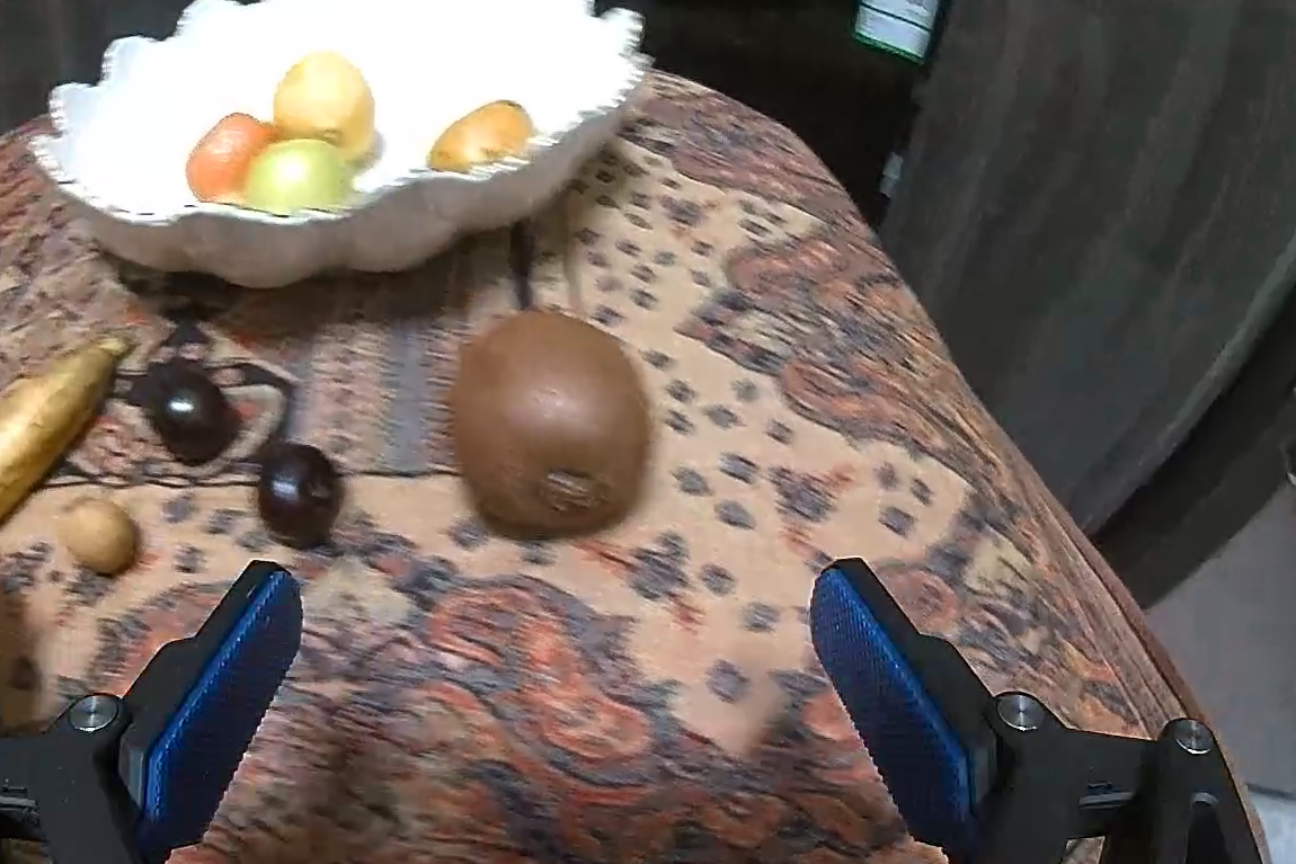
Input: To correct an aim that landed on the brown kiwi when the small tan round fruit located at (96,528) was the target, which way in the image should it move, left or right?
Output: Left.
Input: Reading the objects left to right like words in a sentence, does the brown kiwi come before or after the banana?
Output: After.
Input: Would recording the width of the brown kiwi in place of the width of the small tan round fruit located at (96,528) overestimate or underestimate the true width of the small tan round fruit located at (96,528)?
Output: Overestimate.
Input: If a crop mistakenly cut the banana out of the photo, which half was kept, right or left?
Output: Right.
